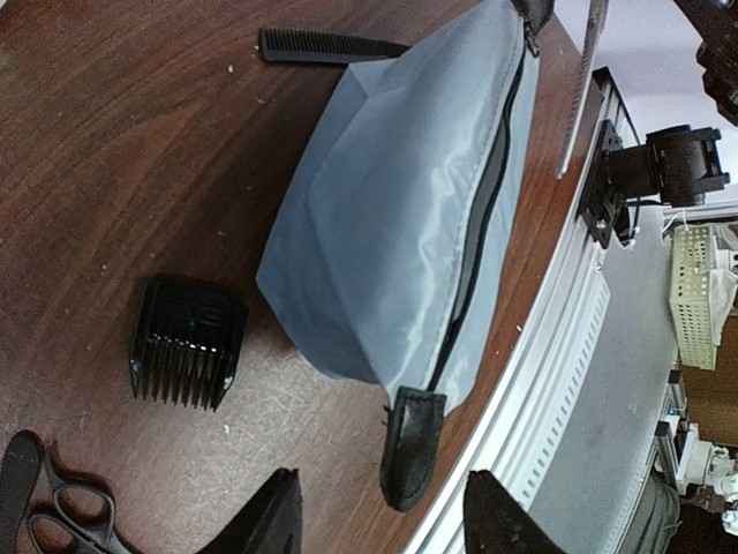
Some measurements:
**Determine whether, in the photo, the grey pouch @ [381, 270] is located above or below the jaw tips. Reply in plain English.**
The grey pouch @ [381, 270] appears above the jaw tips in the photo.

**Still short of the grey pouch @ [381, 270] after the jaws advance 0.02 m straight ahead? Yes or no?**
Yes.

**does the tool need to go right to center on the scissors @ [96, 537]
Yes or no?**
No.

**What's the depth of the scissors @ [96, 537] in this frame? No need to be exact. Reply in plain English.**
The depth of the scissors @ [96, 537] is 0.12 m.

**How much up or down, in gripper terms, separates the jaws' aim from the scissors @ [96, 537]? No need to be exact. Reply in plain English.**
In the wrist view, the vertical jog that puts the tool tip in line with the scissors @ [96, 537] is 0.07 m down.

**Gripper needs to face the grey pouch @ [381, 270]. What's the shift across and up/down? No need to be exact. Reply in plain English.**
To aim the arm at the grey pouch @ [381, 270], jog it 0.00 m to the left and 0.05 m up.

